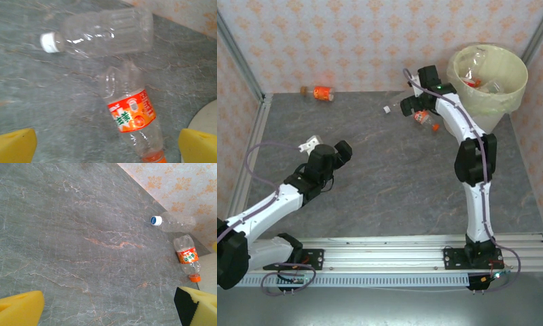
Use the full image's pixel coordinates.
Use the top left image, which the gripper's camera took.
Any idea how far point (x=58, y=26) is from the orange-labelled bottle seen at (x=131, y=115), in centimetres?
19.4

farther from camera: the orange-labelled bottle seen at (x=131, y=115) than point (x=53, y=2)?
no

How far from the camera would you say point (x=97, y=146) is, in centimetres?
21.8

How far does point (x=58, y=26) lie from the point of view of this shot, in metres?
0.246

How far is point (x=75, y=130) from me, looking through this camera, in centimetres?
21.9

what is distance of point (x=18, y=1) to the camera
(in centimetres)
24.8

